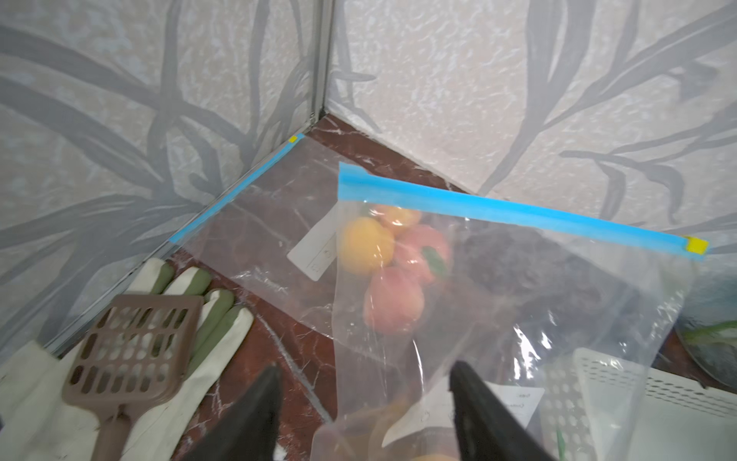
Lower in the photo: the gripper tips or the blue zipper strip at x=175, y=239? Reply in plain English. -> The gripper tips are lower in the photo.
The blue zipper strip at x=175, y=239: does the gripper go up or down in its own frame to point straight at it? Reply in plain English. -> Go down.
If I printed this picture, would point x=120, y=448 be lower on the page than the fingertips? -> Yes.
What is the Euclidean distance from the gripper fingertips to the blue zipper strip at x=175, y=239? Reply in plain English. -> approx 345 mm
